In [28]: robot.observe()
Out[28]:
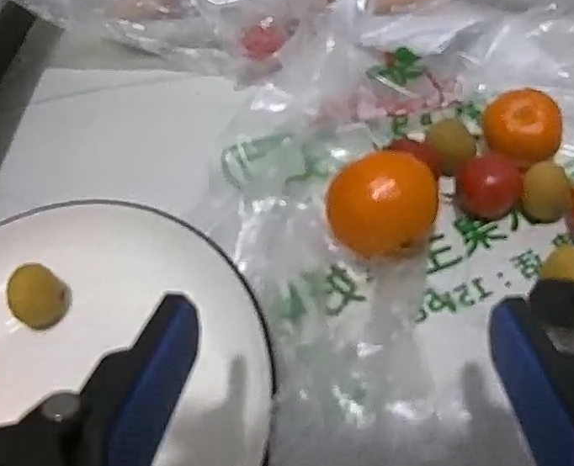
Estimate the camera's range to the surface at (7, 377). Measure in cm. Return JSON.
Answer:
{"estimate_cm": 18.6}
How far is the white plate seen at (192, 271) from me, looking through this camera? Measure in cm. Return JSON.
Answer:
{"estimate_cm": 19.2}
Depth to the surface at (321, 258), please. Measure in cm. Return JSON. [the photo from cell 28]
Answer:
{"estimate_cm": 21.4}
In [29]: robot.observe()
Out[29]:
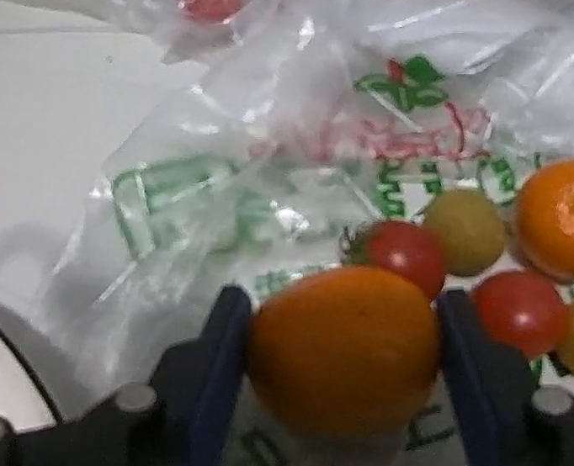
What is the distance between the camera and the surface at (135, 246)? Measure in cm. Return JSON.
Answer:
{"estimate_cm": 14.9}
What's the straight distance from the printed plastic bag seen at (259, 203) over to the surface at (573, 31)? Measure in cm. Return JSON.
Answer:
{"estimate_cm": 12.8}
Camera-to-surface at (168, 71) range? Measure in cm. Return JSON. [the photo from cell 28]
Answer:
{"estimate_cm": 35.2}
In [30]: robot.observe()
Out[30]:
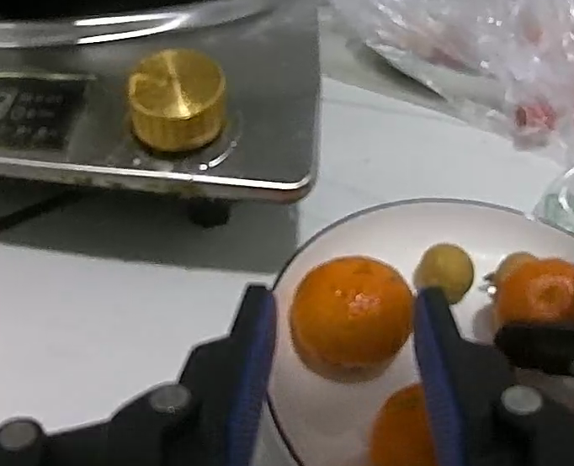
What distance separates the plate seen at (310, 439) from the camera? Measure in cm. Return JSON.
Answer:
{"estimate_cm": 15.6}
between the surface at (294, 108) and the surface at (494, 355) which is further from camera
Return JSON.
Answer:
{"estimate": "surface at (294, 108)"}
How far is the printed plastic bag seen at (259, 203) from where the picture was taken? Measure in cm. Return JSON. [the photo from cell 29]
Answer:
{"estimate_cm": 15.8}
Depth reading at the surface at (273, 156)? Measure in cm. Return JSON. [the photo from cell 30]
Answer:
{"estimate_cm": 20.0}
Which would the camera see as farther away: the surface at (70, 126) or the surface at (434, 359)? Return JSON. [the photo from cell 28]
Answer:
{"estimate": "surface at (70, 126)"}
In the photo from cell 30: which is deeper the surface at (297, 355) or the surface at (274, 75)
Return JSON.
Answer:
{"estimate": "surface at (274, 75)"}
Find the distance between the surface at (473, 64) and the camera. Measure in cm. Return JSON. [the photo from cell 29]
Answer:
{"estimate_cm": 15.9}
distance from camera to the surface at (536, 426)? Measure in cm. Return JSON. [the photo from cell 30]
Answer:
{"estimate_cm": 6.9}
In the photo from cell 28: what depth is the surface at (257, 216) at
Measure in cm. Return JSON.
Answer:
{"estimate_cm": 22.2}
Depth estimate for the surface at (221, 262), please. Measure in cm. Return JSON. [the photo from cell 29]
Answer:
{"estimate_cm": 15.0}
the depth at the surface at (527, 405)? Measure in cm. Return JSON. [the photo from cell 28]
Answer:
{"estimate_cm": 8.9}
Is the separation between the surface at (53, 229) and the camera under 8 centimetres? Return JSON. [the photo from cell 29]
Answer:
{"estimate": false}
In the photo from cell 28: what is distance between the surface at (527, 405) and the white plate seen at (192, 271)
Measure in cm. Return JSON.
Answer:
{"estimate_cm": 13.3}
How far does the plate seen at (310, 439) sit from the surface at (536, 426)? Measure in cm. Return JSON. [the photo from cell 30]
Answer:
{"estimate_cm": 9.9}
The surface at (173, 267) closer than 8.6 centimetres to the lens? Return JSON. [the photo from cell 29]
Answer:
{"estimate": false}
